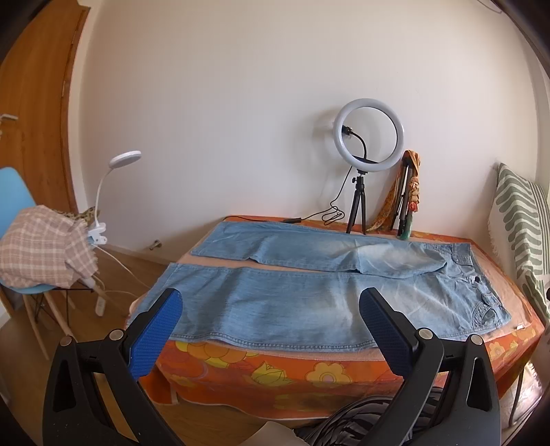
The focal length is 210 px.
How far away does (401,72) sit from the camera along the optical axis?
0.53m

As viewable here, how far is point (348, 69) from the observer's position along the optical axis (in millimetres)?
586

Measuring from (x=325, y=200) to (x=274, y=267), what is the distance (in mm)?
406

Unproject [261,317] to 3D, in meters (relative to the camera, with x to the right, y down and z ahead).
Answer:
(-0.019, 0.169, 0.372)

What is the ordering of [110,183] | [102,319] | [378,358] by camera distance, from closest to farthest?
[378,358] → [102,319] → [110,183]

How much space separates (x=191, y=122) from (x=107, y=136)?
2.241 ft

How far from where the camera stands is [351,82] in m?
0.61

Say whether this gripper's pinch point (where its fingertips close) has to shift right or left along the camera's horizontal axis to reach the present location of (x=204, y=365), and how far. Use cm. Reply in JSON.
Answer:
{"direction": "left", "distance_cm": 11.6}

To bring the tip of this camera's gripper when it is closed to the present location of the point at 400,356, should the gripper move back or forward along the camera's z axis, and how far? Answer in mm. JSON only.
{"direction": "back", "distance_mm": 71}

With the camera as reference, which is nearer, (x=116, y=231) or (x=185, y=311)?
(x=185, y=311)

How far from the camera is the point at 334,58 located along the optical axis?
1.895 feet

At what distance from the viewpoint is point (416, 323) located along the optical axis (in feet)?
1.07

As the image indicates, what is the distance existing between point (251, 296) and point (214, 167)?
0.64m

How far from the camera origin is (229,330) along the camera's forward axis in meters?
0.33

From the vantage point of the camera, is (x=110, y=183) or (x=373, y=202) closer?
(x=373, y=202)

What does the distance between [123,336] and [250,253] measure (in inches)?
21.27

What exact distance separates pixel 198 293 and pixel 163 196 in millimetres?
752

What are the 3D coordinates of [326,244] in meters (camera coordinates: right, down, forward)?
(0.173, 0.055, 0.653)

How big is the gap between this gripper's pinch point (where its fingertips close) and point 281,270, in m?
0.41

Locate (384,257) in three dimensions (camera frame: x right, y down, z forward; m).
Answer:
(0.347, 0.092, 0.576)

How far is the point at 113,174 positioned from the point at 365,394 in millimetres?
1519

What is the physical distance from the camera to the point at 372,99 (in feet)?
1.80

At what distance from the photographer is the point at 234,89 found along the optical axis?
0.71 m

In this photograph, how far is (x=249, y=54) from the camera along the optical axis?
0.63 metres

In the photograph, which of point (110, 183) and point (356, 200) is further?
point (110, 183)

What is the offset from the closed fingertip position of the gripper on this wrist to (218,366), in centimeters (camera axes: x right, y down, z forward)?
(-8.8, 19.8, 15.8)

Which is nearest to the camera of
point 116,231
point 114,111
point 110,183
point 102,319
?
point 102,319
